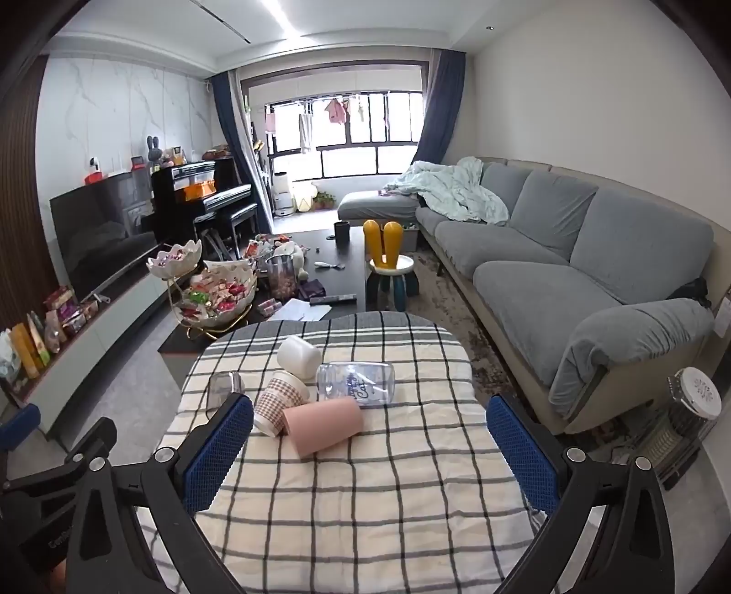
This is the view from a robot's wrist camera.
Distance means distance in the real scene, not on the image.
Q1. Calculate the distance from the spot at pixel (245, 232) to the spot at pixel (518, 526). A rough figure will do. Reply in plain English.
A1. Close to 3.5 meters.

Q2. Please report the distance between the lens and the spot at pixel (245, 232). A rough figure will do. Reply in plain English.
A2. The spot at pixel (245, 232) sits about 3.1 meters away.

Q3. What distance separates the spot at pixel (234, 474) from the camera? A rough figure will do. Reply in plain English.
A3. About 0.3 meters.

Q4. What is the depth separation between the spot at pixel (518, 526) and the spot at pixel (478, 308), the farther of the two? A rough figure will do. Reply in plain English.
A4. The gap is 1.0 meters.

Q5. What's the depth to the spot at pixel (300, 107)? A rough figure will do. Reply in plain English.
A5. That's 3.4 meters.

